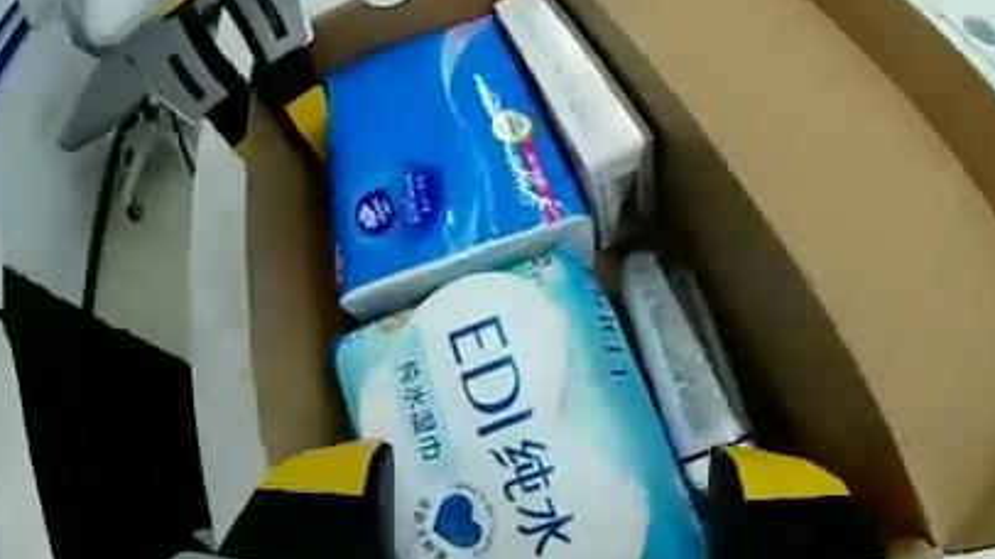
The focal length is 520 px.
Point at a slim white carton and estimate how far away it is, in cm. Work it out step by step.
Pixel: (572, 101)
Edges: (553, 123), (620, 92)
Span in pixels = √((620 - 553)² + (123 - 92)²) = 74 px
True span ≈ 2.9 cm
Depth = focal length × true span / span in pixels = 520 × 2.9 / 74 = 20.4 cm
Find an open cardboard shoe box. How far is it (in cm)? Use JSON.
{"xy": [885, 190], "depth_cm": 15.7}
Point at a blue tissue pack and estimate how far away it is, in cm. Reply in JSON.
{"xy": [444, 163], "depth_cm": 19.6}
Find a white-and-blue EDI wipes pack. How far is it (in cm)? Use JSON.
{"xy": [518, 494], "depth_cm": 12.9}
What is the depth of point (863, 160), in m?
0.165
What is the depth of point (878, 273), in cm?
13.1
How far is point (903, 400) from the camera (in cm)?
10.4
